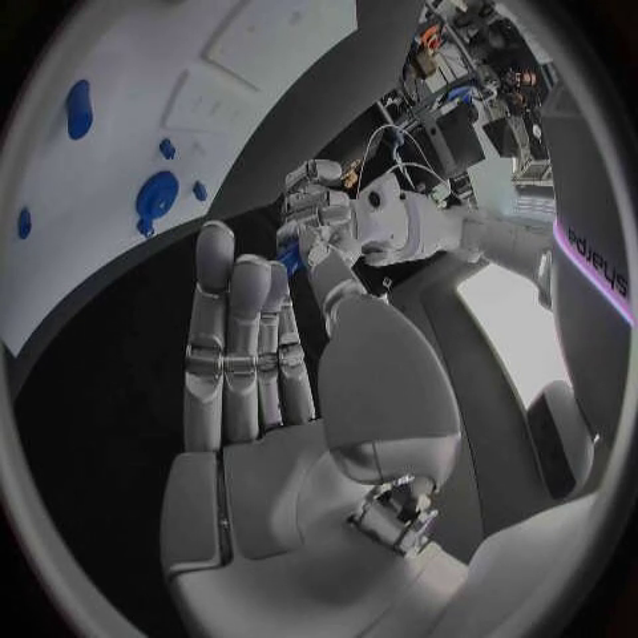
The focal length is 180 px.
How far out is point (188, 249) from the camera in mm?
691

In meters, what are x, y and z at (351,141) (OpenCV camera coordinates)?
(0.257, -0.958, 0.971)

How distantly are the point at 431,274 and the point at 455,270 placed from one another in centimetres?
37.5

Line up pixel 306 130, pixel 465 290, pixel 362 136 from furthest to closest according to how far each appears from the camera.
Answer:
pixel 465 290
pixel 362 136
pixel 306 130

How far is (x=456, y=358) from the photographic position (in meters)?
1.427

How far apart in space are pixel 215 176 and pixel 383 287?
305.0 centimetres

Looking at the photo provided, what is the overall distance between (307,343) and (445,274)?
2.190m

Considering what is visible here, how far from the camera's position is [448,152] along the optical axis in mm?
708

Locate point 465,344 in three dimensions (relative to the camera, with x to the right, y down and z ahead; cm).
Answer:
(153.8, 21.1, 141.9)

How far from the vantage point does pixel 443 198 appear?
58.89 inches

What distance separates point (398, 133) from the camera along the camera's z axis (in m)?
0.777

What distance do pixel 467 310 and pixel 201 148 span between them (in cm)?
235.4

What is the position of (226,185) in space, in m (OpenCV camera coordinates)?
(-0.176, -0.216, 0.300)

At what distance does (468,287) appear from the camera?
1709mm

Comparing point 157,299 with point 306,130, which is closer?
point 306,130

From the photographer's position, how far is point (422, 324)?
1.985m

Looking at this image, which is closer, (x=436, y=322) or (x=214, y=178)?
(x=214, y=178)

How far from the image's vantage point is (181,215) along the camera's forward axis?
24.1 centimetres

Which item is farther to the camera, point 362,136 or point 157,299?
point 362,136

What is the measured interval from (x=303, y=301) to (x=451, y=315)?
170.7 cm

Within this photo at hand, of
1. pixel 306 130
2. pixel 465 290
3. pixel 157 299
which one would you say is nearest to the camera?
pixel 306 130

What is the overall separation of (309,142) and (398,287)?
2.779 metres

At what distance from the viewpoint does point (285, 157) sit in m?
0.396
